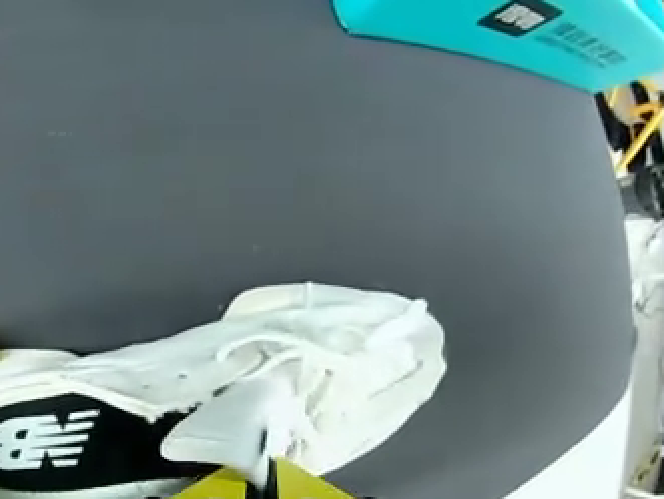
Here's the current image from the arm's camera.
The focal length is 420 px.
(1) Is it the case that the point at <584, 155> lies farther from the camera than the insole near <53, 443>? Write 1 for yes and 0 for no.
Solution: 1
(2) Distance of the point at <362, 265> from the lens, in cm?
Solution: Approximately 27.6 cm.
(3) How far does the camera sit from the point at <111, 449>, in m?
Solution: The camera is 0.166 m from the point at <111, 449>.
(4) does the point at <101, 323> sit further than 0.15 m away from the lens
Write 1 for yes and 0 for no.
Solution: 1
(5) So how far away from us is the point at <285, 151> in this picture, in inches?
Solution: That's 10.3 in.
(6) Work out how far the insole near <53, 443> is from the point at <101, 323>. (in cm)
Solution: ~7.3 cm
